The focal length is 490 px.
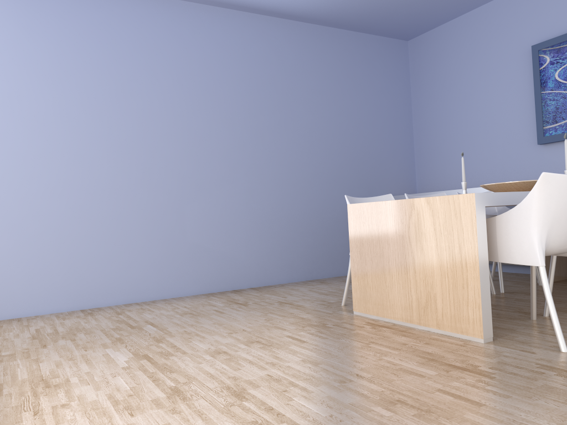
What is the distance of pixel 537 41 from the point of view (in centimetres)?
448

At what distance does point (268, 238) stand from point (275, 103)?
4.46 ft

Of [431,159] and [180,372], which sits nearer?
[180,372]

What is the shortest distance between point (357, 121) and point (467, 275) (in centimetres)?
333

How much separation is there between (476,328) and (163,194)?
114 inches

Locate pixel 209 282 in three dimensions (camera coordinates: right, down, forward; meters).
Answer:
(-0.68, 0.64, 4.52)

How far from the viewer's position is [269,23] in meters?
4.95

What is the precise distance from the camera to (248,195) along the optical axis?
4755mm

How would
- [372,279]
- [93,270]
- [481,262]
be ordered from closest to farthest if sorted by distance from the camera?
1. [481,262]
2. [372,279]
3. [93,270]

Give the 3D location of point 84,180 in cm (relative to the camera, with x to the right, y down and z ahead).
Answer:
(-163, -27, 402)

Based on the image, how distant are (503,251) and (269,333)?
1313mm

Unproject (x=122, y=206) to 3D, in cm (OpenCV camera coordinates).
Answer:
(-136, -5, 416)

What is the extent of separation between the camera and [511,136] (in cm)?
475

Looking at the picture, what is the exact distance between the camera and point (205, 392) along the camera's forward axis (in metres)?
1.87

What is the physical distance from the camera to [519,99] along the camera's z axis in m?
4.66

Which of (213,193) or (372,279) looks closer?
(372,279)

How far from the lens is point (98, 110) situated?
4.10 metres

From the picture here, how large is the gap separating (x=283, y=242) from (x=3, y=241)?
8.01 ft

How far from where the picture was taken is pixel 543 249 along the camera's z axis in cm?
225

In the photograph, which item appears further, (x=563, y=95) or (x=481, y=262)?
(x=563, y=95)

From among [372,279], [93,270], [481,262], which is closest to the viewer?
[481,262]

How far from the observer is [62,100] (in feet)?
13.0

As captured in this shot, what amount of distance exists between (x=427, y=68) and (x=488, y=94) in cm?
93
